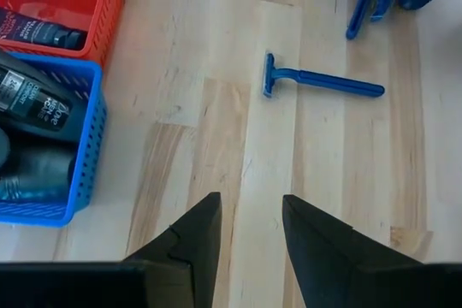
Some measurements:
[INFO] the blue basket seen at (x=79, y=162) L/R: Left.
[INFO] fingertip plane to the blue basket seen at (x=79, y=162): 7.1 cm.
